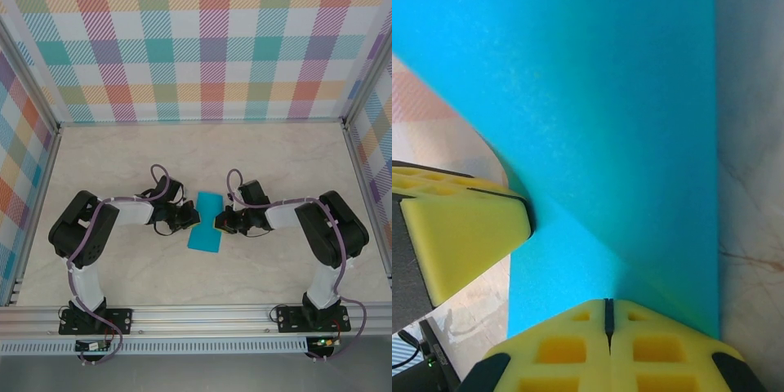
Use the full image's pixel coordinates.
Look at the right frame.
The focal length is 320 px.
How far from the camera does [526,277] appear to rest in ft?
0.452

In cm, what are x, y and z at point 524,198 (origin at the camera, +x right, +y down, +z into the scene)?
(-2.4, 0.1, 12.2)

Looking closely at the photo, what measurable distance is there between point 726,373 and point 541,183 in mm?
75

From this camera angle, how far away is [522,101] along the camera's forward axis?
0.103 m

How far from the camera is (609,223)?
85mm

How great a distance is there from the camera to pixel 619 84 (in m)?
0.070

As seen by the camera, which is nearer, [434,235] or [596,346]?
[596,346]

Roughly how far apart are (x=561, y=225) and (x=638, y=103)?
0.052 meters

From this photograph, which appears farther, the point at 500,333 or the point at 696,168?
the point at 500,333

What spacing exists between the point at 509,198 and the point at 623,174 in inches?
2.23

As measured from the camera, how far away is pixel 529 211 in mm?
122

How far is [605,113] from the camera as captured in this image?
0.075 m

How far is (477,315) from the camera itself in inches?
9.17

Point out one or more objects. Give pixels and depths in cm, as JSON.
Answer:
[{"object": "sheet", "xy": [618, 140], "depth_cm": 7.4}]

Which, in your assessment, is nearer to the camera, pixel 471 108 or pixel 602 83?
pixel 602 83

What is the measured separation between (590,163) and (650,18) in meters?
0.037

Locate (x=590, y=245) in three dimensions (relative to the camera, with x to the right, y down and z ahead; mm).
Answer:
(1, 15, 95)

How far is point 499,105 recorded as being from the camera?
0.387 ft
